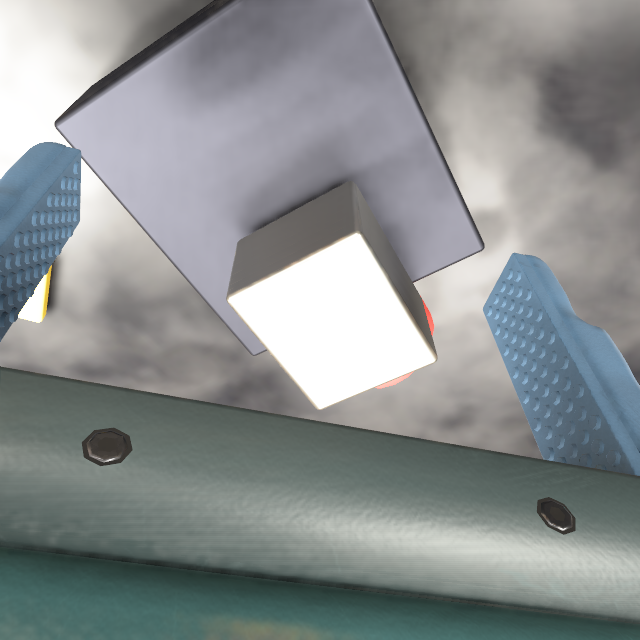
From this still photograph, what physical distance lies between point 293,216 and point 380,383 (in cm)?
6.1

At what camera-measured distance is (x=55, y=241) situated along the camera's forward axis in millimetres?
130

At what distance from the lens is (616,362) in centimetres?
12.2

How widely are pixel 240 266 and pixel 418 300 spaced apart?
6.2 cm

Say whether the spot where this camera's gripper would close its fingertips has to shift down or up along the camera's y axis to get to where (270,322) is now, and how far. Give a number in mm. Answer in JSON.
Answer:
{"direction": "down", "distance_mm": 23}

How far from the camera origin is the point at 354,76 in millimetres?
168

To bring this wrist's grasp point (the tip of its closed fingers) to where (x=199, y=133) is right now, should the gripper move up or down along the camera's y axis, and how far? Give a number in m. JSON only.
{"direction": "up", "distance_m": 0.036}

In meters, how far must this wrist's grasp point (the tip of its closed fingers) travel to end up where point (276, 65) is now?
0.054

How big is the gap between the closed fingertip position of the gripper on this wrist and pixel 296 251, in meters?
0.014

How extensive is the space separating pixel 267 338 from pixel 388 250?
48mm

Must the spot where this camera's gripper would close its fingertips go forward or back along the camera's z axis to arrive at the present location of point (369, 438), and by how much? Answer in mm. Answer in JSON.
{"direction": "back", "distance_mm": 83}

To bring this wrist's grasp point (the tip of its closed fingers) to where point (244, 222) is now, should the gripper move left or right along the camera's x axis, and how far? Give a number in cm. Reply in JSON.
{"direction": "left", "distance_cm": 2.1}

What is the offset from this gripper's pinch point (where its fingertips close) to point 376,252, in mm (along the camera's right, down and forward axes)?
(21, 3, 11)

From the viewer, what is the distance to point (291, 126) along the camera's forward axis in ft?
0.580

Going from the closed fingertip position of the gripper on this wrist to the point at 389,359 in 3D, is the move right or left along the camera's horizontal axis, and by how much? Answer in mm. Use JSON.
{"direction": "right", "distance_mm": 27}

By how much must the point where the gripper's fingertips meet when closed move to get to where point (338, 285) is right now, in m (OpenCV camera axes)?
(0.010, 0.012, 0.013)

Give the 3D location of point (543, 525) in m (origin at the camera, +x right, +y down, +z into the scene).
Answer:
(0.025, 0.023, 0.065)

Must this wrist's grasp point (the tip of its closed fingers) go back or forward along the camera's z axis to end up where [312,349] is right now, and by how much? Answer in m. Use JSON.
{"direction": "forward", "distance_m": 0.028}

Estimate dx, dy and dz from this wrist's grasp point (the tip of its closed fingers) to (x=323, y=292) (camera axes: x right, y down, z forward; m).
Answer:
(0.006, 0.014, 0.015)

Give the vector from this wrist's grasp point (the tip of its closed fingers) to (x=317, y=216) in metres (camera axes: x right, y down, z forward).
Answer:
(0.004, -0.009, 0.023)
